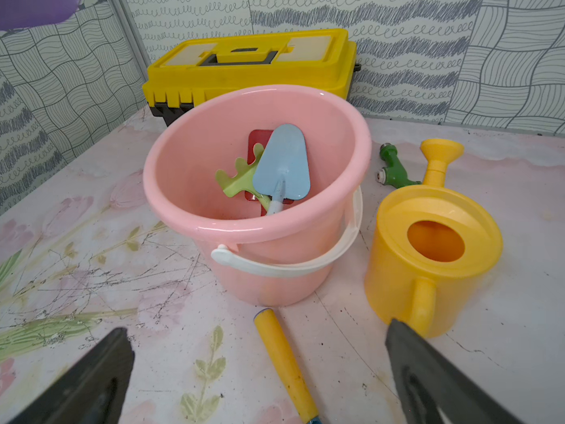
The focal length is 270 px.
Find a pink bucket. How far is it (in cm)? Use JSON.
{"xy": [271, 255], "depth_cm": 21.8}
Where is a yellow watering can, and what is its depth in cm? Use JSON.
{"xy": [436, 250], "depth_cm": 25.3}
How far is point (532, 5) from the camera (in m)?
0.400
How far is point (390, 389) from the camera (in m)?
0.261
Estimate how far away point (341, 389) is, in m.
0.267
